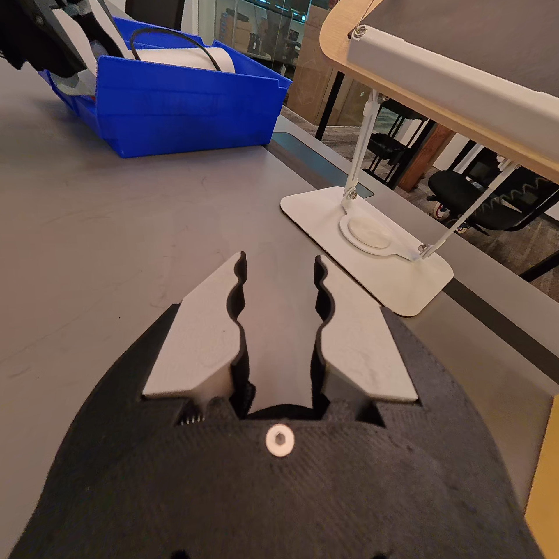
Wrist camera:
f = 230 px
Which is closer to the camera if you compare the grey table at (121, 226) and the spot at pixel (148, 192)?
grey table at (121, 226)
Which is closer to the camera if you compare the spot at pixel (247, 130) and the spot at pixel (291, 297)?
spot at pixel (291, 297)
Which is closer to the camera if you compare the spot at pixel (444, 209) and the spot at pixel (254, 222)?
spot at pixel (254, 222)
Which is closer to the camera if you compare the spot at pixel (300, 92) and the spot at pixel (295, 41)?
spot at pixel (300, 92)
